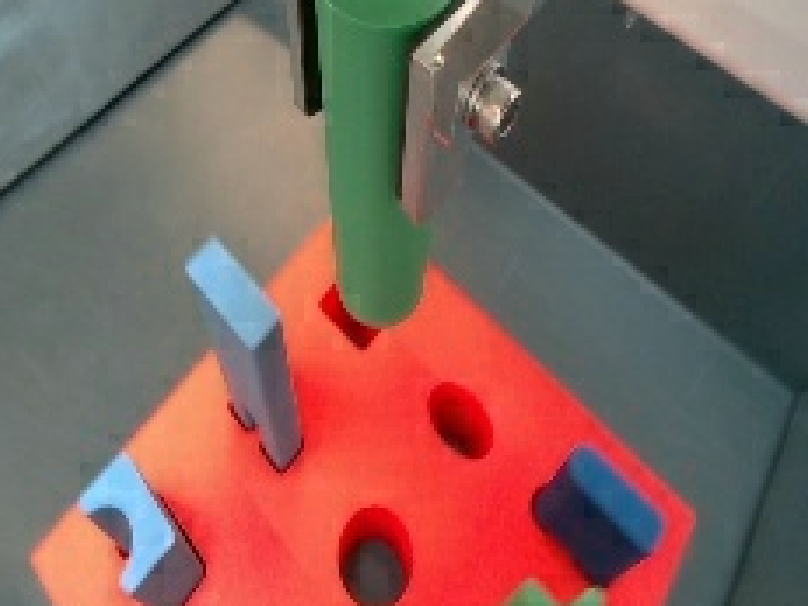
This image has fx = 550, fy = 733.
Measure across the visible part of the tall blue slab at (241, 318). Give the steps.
Actual size ≈ 10.1 cm
Opposite edges: (213, 239), (291, 460)
Size in the image = sqrt((291 - 213)^2 + (460 - 239)^2) = 234 px
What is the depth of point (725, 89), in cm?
30.1
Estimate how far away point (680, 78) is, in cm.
31.5
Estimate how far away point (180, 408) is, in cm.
29.1
